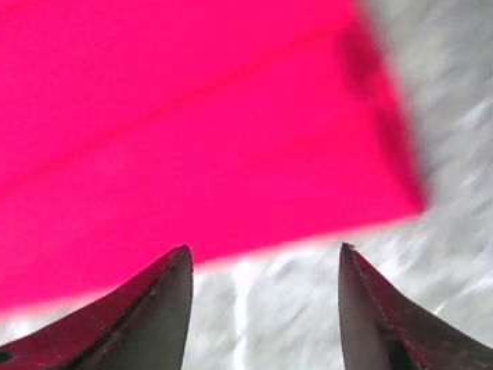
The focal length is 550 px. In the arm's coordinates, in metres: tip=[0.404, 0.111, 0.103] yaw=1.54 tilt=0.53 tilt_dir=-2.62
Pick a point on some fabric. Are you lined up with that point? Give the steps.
Fabric: at (100, 65)
Where the gripper would land: (331, 157)
Gap right in the image ≈ -0.099 m
Gap up in the image ≈ 0.033 m
Image right, in the arm's axes = (cos(yaw), sin(yaw)) = (cos(1.54), sin(1.54)) = (0.031, 1.000)
Image up, in the arm's axes = (-sin(yaw), cos(yaw)) = (-1.000, 0.031)
Move = gap right × image right + gap up × image up = -0.099 × (0.031, 1.000) + 0.033 × (-1.000, 0.031) = (-0.036, -0.098) m
Target = tip + move = (0.404, 0.111) + (-0.036, -0.098) = (0.368, 0.013) m
Length of the move = √((-0.036)² + (-0.098)²) = 0.104 m
Lined up (within 0.02 m)? 0.104 ≥ 0.02, so no
